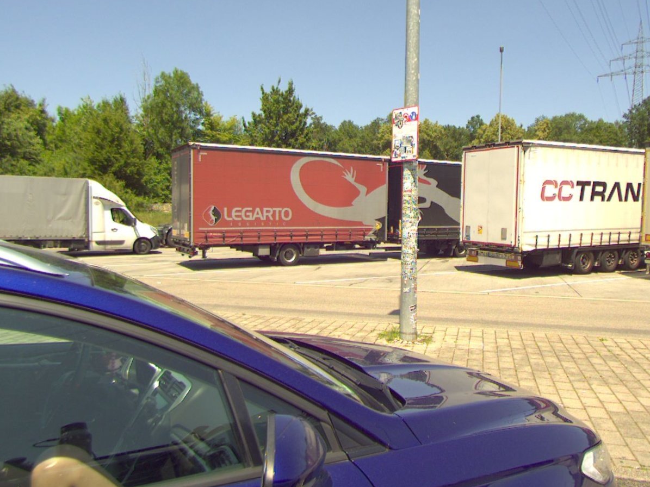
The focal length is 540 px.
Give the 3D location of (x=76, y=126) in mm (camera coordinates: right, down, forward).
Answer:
(-18882, -8562, 41247)

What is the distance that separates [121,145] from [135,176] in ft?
10.4

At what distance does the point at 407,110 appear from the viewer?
21.0 feet

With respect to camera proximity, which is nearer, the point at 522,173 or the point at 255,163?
the point at 522,173

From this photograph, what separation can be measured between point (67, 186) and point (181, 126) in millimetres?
19681

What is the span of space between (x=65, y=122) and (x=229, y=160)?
3136 cm

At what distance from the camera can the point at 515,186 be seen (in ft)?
51.5

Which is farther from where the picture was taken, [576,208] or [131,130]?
[131,130]

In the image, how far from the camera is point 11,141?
131 feet

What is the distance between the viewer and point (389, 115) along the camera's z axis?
6636 millimetres

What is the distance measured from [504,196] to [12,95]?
43.2 meters

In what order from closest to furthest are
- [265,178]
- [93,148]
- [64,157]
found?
[265,178]
[93,148]
[64,157]

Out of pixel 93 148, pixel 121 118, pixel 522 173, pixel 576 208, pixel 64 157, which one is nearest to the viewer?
pixel 522 173

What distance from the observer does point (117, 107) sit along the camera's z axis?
4279 centimetres

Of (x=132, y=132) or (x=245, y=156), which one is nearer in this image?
(x=245, y=156)

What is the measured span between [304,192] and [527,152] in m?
7.69

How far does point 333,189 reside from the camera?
19967mm

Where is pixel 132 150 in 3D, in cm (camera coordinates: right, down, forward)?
(-1336, -622, 3757)

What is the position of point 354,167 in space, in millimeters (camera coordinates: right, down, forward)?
(1132, -2796, 20360)

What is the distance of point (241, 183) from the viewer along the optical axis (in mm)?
18187

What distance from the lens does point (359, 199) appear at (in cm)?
2055

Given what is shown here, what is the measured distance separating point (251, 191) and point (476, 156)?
24.8 ft

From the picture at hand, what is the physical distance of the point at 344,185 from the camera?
20149 millimetres
